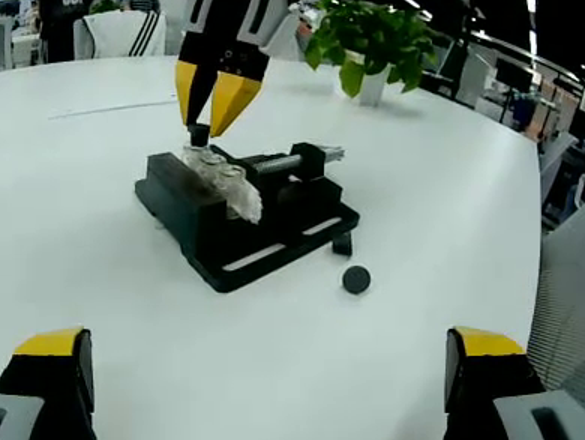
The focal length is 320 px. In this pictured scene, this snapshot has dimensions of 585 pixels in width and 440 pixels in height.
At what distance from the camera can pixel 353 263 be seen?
233 mm

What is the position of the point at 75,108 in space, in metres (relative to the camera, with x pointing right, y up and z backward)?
(-0.338, 0.171, -0.391)

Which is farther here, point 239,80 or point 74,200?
point 74,200

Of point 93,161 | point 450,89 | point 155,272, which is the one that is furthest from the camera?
point 450,89

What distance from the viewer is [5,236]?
0.160 m

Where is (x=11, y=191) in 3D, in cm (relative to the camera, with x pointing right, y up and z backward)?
(-24.9, 2.0, -20.0)

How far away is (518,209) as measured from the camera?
0.421 meters

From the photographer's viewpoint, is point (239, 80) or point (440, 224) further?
point (440, 224)

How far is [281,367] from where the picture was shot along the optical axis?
0.150 m

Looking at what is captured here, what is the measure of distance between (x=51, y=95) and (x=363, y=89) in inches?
27.78

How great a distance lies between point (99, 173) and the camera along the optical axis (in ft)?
0.846

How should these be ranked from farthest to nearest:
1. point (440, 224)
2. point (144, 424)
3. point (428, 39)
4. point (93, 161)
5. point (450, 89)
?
point (450, 89) → point (428, 39) → point (440, 224) → point (93, 161) → point (144, 424)

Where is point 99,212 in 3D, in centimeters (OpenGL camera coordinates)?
(-14.8, 0.4, -21.3)

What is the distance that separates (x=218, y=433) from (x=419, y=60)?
32.42 inches

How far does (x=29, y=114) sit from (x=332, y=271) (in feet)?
1.594

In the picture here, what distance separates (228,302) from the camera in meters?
0.178

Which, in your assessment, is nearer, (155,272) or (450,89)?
(155,272)

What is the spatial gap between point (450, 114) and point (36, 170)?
1.275 meters

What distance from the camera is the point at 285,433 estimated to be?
0.120 metres

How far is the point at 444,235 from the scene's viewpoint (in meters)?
0.298

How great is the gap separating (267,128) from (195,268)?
0.308 metres

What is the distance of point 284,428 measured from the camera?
0.121 m

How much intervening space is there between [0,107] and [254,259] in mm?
547
